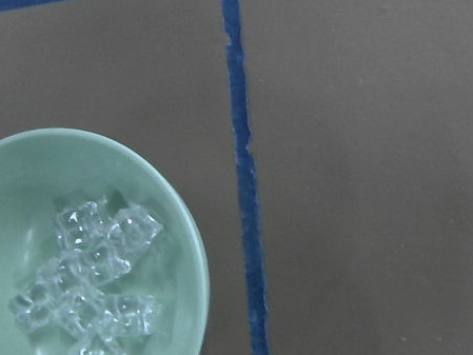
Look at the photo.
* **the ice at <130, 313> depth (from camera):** 0.24 m
